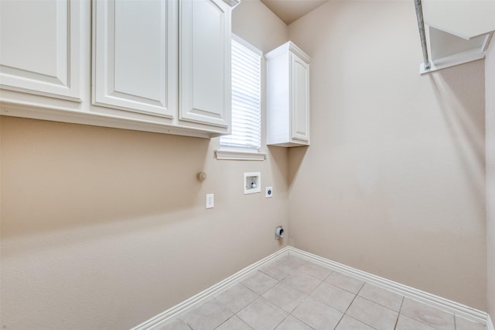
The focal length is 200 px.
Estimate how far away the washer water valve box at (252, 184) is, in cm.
219.7
